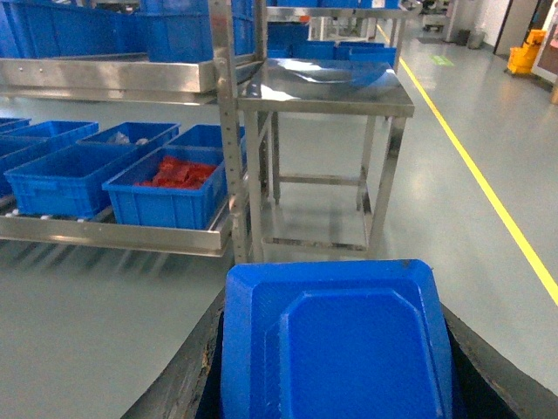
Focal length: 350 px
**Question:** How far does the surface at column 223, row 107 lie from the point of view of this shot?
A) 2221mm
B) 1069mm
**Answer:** B

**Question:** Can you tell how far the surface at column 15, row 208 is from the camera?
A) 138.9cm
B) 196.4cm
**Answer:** A

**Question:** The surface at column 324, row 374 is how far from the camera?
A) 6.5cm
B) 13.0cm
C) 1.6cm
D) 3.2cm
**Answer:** A

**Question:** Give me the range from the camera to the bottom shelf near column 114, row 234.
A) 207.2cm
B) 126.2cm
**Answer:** B

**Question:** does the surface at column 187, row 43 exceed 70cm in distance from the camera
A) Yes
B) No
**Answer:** A

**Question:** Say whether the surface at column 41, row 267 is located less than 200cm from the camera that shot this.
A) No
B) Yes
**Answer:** B

